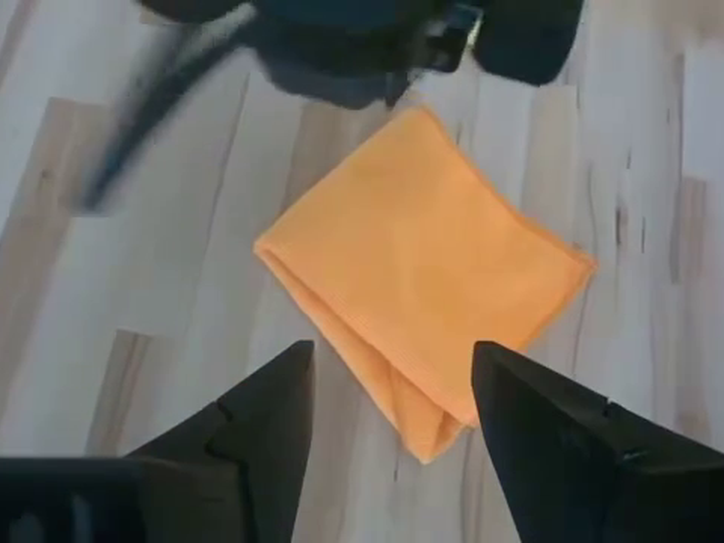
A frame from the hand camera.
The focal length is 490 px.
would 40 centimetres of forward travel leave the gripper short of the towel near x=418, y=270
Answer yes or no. no
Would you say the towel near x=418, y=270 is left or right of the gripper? right
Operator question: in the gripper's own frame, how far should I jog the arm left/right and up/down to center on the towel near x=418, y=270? right 3.8 centimetres, down 6.4 centimetres
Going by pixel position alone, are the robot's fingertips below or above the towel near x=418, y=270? below
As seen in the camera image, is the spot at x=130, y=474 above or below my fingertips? below
